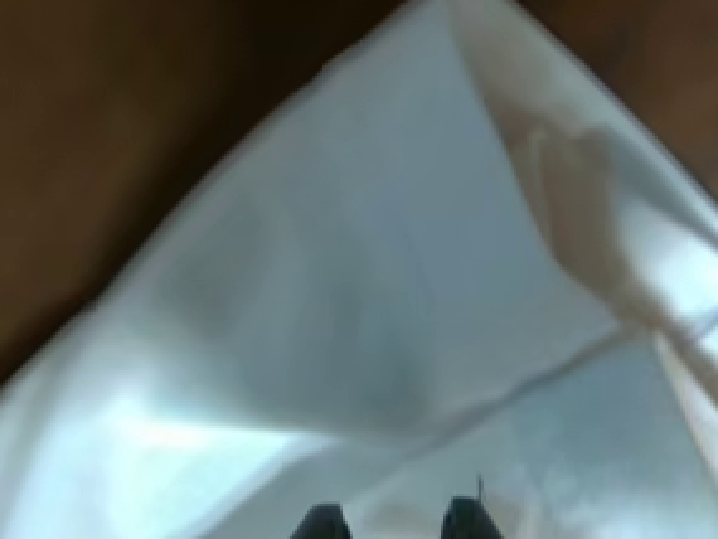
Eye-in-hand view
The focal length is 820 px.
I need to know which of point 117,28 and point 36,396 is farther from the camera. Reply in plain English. Point 36,396 is farther.
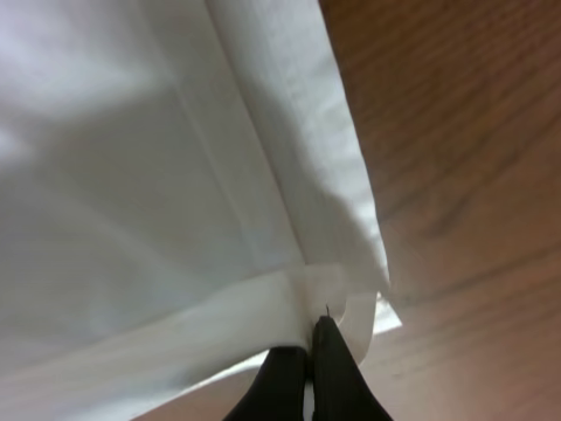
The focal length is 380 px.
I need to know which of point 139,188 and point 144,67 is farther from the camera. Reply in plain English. Point 139,188 is farther.
